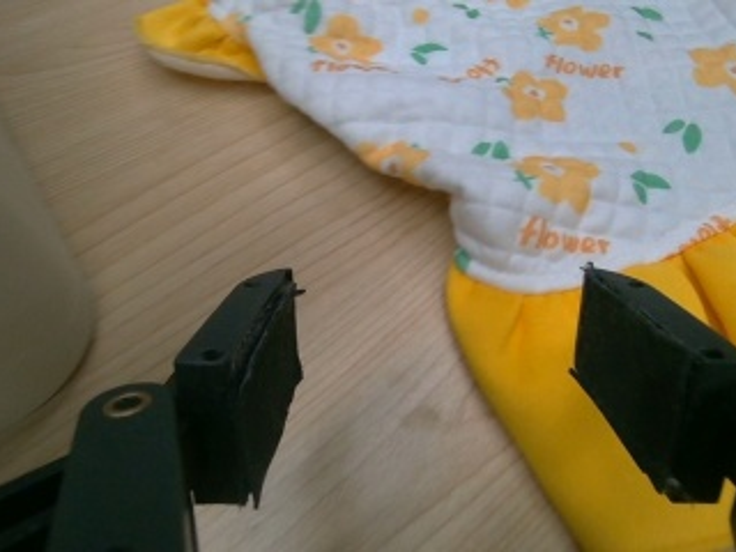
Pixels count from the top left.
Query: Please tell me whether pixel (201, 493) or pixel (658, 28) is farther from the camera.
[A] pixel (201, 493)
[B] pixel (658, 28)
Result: [B] pixel (658, 28)
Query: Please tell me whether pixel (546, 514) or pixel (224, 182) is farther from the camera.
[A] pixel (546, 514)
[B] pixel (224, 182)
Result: [B] pixel (224, 182)
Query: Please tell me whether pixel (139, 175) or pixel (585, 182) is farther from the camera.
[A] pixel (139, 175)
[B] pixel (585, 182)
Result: [A] pixel (139, 175)
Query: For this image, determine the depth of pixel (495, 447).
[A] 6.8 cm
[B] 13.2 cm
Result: [B] 13.2 cm
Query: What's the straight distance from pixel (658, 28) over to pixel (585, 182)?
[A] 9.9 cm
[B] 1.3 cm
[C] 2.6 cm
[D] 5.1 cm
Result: [A] 9.9 cm
